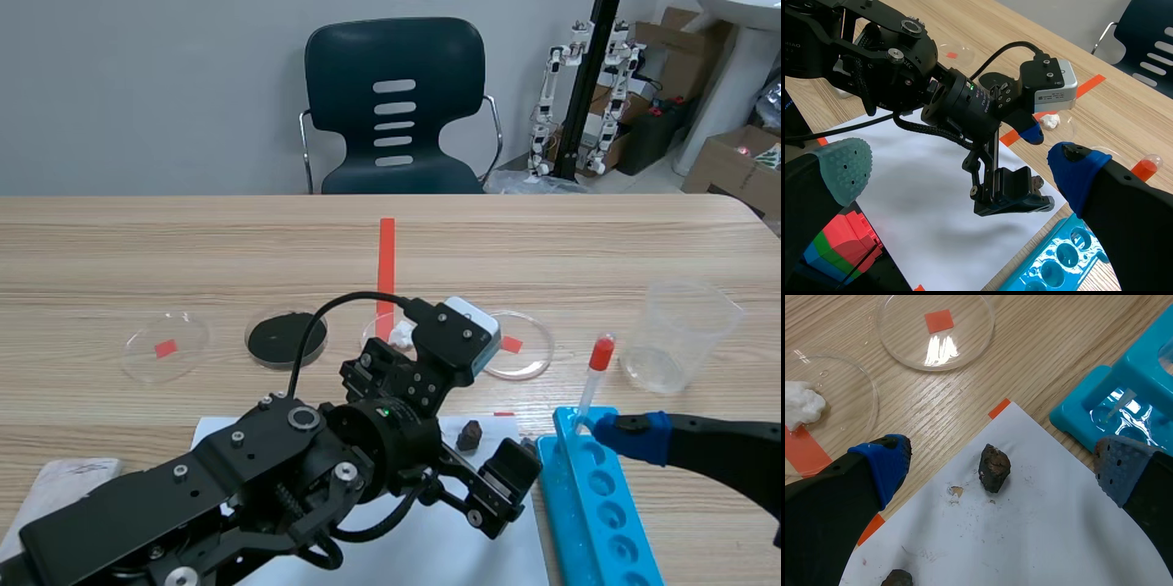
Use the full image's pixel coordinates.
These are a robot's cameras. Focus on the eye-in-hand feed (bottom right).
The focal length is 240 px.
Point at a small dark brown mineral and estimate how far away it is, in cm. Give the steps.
Position in the image: (995, 468)
Opposite edges: (983, 484), (1002, 452)
Size in the image = √((1002 − 983)² + (484 − 452)²) = 37 px
True size ≈ 2.3 cm
Distance from the camera = focal length × true size / size in the image = 240 × 2.3 / 37 = 14.9 cm
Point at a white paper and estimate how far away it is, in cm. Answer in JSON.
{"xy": [1040, 537], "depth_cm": 14.5}
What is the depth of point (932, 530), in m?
0.144
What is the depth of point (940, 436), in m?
0.163
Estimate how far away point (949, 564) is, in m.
0.139
